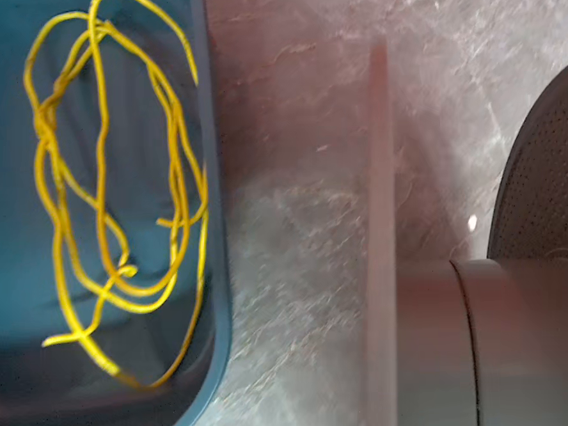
Query: the depth at the surface at <383, 233> (centimetres)? Leave out the unit.
Result: 7.6
Query: Camera-to-surface at <30, 63> range (centimetres)? Leave out the unit.
Result: 26.3
Query: Tell me if the surface at <68, 185> is beyond 12 cm from the camera.
Result: Yes
Query: At what distance from the camera does the surface at <314, 40> appear (centimetres)? Leave out the unit.
Result: 26.6
Query: I need to know: is the surface at <453, 192> over 19 cm from the camera?
Result: Yes
Query: Please report the distance between the lens and the surface at <494, 121>. Measure in centimetres. Leave out the unit.
Result: 24.9
Query: Find the depth of the surface at <125, 232>. Measure in centimetres. Leave out the unit.
Result: 25.1
